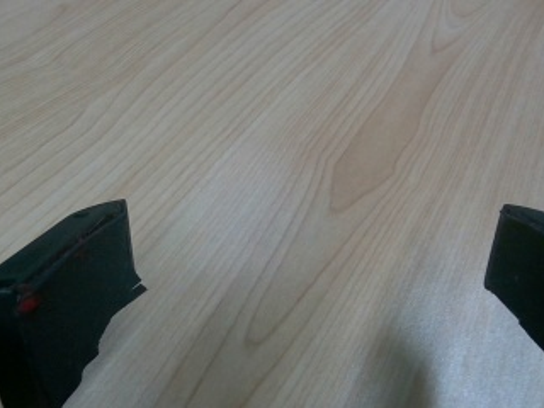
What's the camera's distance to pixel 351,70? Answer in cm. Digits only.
19.6

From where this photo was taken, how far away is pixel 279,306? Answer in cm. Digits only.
12.1

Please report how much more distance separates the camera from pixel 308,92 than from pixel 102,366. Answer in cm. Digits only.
7.6

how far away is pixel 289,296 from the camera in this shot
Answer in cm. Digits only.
12.3

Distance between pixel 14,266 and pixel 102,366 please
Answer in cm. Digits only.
6.3

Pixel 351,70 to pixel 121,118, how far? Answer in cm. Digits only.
12.0

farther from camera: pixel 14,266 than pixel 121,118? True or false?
False.

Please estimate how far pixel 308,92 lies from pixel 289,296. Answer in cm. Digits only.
10.8

